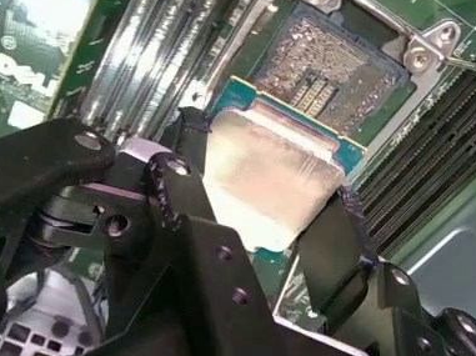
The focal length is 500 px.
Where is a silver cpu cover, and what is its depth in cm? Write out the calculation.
Position in the image: (272, 171)
Opposite edges: (211, 132), (317, 214)
Span in the image = √((317 - 211)² + (214 - 132)²) = 134 px
Real span ≈ 4.1 cm
Depth = focal length · real span / span in the image = 500 · 4.1 / 134 = 15.3 cm
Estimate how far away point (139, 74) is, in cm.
19.1
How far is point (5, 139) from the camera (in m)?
0.090
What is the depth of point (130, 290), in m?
0.101
